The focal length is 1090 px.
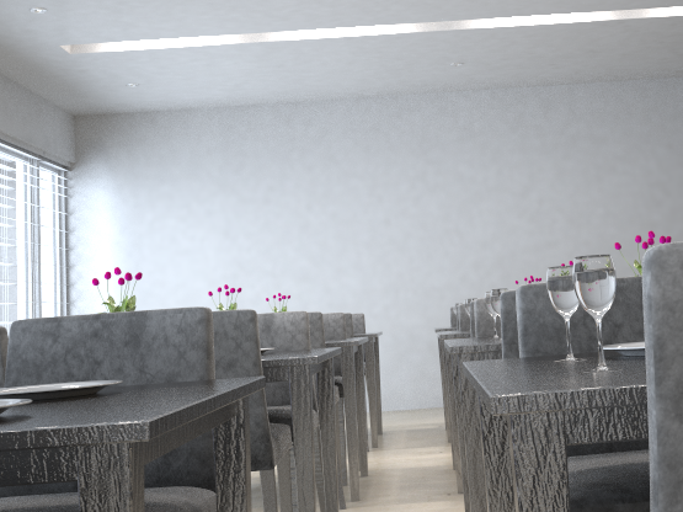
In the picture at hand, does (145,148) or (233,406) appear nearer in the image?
(233,406)

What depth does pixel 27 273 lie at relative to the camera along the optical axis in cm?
824

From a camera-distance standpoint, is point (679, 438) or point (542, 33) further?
point (542, 33)

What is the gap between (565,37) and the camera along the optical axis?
7.12 m

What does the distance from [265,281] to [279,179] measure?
32.4 inches

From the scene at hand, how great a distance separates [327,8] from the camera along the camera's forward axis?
6.19 m

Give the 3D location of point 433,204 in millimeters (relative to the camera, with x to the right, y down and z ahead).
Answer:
(740, -409, 8701)

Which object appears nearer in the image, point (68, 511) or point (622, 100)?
point (68, 511)

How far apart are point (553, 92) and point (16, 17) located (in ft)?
14.3

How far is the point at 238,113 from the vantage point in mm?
8863

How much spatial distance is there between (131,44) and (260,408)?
4750 millimetres

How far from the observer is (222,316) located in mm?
2639

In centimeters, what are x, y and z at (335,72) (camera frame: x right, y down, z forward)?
(-5, -133, 782)

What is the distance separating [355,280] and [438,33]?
2.50 metres

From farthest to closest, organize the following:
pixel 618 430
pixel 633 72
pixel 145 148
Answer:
1. pixel 145 148
2. pixel 633 72
3. pixel 618 430

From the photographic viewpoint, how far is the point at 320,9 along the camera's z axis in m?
6.21

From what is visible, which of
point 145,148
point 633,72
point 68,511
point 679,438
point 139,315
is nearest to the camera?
point 679,438

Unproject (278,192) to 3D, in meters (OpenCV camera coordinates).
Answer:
(-0.50, -0.51, 8.80)

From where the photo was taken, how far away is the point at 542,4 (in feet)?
20.7

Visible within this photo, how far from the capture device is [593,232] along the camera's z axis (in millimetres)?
8592

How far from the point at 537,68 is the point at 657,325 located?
741 centimetres

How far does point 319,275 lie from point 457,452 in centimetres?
438

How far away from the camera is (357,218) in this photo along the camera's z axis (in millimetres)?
8744
